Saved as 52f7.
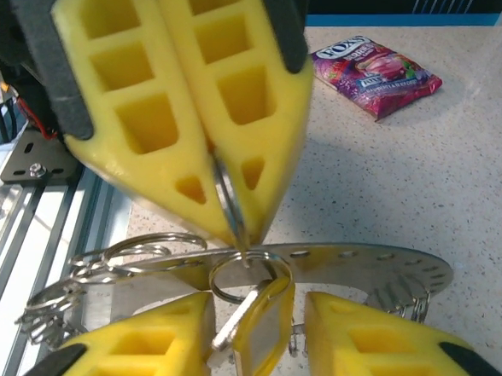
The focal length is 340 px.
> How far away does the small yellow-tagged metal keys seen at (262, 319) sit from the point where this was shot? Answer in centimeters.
8.7
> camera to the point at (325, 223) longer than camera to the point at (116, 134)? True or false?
true
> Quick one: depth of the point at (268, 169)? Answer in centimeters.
6.6
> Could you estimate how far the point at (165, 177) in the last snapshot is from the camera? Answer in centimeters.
6.3
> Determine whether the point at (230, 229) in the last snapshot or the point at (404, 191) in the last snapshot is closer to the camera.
point at (230, 229) in the last snapshot
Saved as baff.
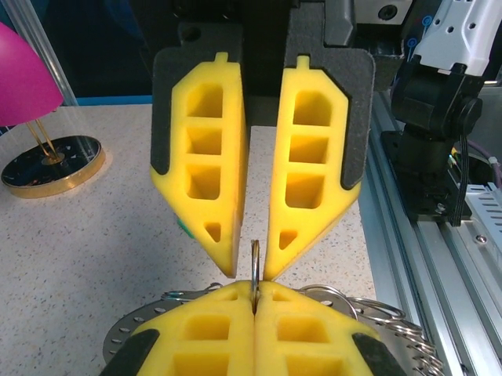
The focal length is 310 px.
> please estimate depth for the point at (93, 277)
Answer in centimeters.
33.9
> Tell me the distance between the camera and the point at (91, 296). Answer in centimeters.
32.2
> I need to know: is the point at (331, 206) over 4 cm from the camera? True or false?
true
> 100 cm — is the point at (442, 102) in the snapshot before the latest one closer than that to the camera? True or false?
true
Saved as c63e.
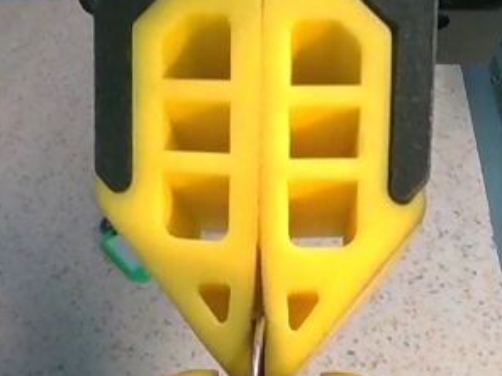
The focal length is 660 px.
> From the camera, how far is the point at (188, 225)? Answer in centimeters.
11.1
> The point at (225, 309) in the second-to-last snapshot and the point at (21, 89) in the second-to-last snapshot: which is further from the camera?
point at (21, 89) in the second-to-last snapshot
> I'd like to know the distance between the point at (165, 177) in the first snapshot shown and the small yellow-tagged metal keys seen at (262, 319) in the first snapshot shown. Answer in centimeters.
4.7
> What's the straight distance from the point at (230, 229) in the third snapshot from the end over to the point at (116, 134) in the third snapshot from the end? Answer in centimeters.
2.8
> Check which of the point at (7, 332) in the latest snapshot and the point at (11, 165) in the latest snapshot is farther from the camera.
point at (11, 165) in the latest snapshot
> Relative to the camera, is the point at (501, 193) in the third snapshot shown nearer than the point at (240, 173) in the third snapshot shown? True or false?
false
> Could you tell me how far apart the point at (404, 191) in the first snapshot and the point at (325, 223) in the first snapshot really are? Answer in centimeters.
9.4
